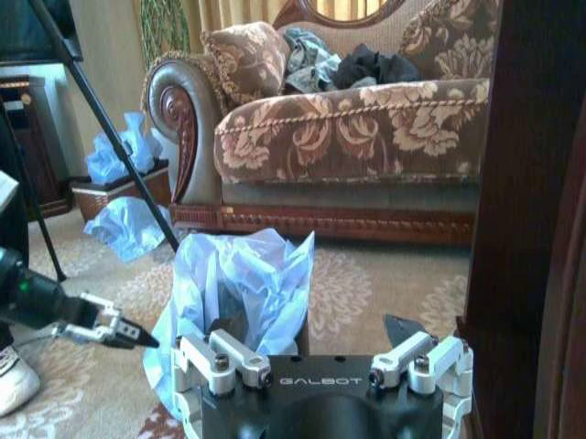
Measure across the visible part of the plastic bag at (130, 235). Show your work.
Actual size ≈ 29.9 cm
Edges: (105, 206), (145, 252)
Size in pixels = √((145 − 105)² + (252 − 206)²) = 61 px
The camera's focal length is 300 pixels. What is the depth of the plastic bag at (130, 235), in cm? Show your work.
Depth = focal length × actual size / size in pixels = 300 × 29.9 / 61 = 147.0 cm
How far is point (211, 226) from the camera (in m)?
1.288
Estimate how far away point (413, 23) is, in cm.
141.0
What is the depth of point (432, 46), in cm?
135.9
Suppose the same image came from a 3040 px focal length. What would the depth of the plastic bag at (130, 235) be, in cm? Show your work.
Depth = focal length × actual size / size in pixels = 3040 × 29.9 / 61 = 1490.1 cm
